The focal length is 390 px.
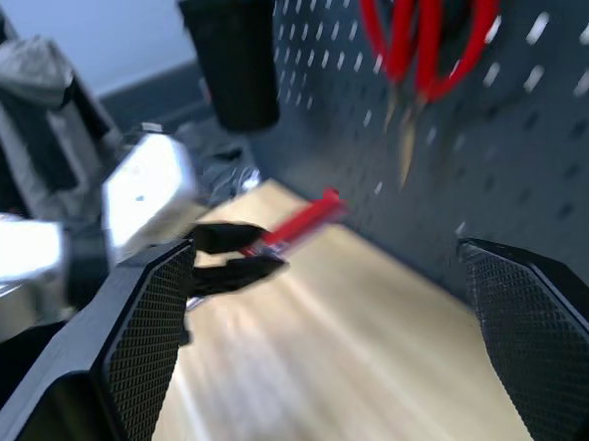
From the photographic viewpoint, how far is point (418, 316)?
1.160 feet

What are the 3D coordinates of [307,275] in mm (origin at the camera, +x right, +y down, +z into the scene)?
(14, 61, 440)

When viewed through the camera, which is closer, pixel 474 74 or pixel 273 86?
pixel 474 74

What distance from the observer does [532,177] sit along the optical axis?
22.2cm

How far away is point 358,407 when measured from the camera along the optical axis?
0.981 feet

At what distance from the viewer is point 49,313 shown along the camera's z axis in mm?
217

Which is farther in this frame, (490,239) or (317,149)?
(317,149)

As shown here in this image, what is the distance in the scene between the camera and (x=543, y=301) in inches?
2.88

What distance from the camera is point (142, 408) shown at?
0.07 meters

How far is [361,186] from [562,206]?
0.21m

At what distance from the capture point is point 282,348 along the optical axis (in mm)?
365

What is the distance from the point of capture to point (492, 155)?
238mm

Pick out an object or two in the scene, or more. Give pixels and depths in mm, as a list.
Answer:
- red-handled scissors (425, 37): 214 mm

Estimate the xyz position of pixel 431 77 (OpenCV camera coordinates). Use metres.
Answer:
(0.080, -0.084, 0.229)

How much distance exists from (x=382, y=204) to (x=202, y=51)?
0.22 metres

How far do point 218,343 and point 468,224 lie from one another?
10.12 inches

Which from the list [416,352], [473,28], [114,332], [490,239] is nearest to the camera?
[114,332]
